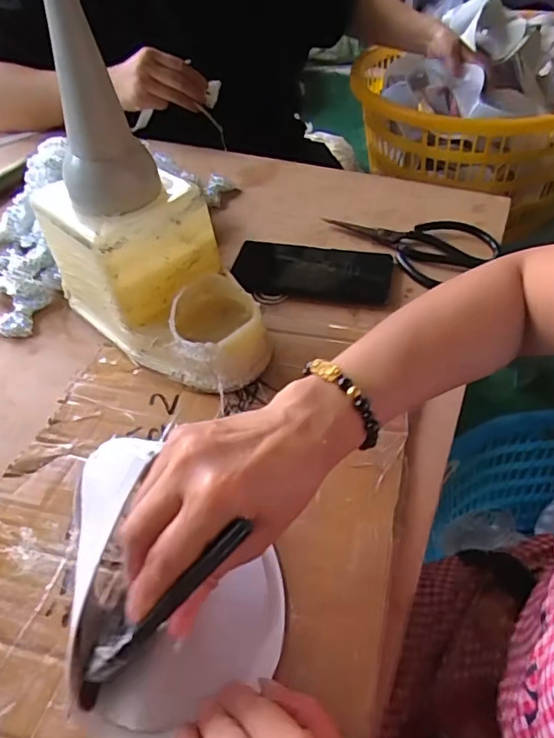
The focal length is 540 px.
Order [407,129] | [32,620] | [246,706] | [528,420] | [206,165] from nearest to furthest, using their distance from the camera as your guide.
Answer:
[246,706]
[32,620]
[206,165]
[407,129]
[528,420]

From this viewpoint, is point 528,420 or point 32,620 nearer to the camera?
point 32,620

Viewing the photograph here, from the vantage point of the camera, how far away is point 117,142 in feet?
1.254

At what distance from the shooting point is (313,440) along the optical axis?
291mm

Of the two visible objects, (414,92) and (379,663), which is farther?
(414,92)

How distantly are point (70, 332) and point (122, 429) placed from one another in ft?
0.440

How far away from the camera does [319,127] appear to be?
2.120 meters

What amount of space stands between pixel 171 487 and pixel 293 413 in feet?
0.257

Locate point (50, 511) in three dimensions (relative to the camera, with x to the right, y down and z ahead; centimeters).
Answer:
(-15.0, 9.4, 37.5)

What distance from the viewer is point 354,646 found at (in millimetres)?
306

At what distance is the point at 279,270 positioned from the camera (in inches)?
20.25

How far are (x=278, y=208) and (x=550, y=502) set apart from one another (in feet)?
3.008

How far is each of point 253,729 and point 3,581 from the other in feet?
0.615

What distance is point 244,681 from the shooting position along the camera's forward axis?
30.1 centimetres

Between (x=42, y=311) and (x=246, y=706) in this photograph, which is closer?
(x=246, y=706)

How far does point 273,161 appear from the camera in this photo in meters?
0.680

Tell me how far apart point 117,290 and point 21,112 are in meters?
0.580

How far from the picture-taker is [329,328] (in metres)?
0.472

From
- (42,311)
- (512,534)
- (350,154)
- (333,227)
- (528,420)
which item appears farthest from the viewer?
(350,154)

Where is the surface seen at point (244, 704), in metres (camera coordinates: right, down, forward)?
(-0.015, 0.157, 0.266)

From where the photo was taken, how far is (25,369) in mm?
478

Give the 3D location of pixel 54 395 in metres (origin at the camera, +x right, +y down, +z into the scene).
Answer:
(-0.180, 0.021, 0.452)

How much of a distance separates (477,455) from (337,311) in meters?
0.651
